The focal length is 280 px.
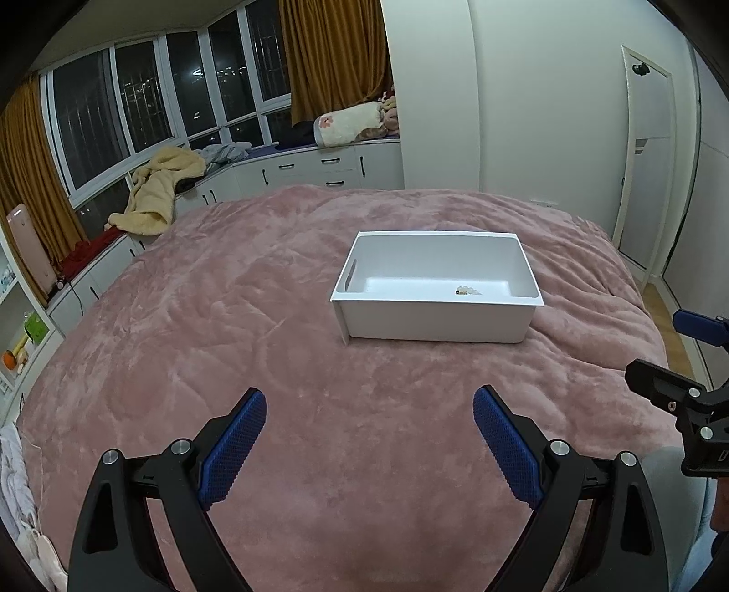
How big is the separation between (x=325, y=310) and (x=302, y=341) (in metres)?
0.08

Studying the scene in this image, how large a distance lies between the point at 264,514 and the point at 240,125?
308.7cm

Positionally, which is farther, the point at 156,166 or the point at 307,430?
the point at 156,166

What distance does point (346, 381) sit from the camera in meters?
0.39

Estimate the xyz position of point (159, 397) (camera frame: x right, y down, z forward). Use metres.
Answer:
(-0.364, 0.148, 0.375)

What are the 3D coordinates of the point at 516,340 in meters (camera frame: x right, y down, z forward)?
(0.229, 0.041, 0.385)

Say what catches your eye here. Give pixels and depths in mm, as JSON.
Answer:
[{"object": "yellow robe", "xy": [157, 196], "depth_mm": 1353}, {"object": "white plastic box", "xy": [435, 321], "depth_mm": 387}, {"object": "pink plush blanket", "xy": [255, 328], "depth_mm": 474}]

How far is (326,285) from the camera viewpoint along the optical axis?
21.67 inches

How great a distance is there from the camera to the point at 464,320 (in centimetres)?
37.4

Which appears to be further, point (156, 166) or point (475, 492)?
point (156, 166)

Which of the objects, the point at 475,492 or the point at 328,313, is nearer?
the point at 475,492

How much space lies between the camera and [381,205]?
2.581ft

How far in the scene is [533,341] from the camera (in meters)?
0.38

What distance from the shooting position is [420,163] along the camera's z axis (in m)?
1.21

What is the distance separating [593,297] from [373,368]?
434 mm

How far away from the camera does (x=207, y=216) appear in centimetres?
96.1

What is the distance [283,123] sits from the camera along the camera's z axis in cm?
207.2

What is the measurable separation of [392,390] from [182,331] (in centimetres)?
42.5
